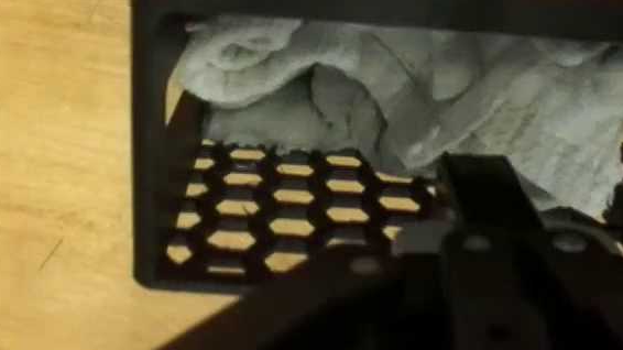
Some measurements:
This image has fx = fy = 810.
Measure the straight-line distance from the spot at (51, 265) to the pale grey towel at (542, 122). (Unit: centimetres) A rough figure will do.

The distance of the spot at (51, 265) from the pale grey towel at (542, 122) is about 22cm.

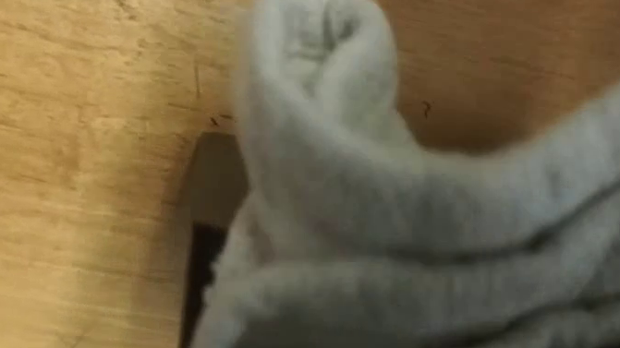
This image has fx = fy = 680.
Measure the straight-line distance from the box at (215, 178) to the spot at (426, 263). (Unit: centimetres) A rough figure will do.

The distance of the box at (215, 178) from the spot at (426, 263) is about 15cm.

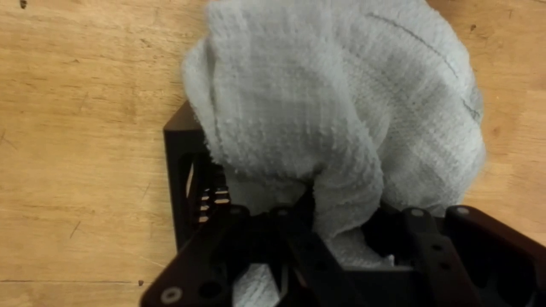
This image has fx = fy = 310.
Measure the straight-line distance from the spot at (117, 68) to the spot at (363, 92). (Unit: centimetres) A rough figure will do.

The distance of the spot at (117, 68) from the spot at (363, 92) is about 19cm.

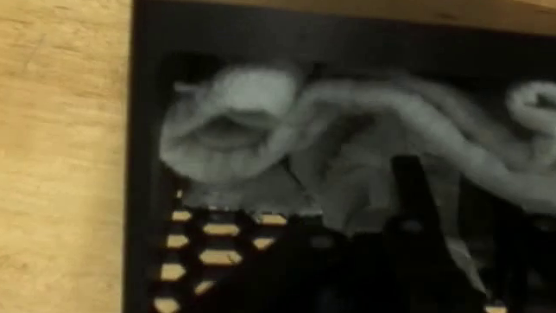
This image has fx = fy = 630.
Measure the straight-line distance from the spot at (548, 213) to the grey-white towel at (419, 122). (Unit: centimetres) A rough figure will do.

The distance of the spot at (548, 213) from the grey-white towel at (419, 122) is about 3cm.

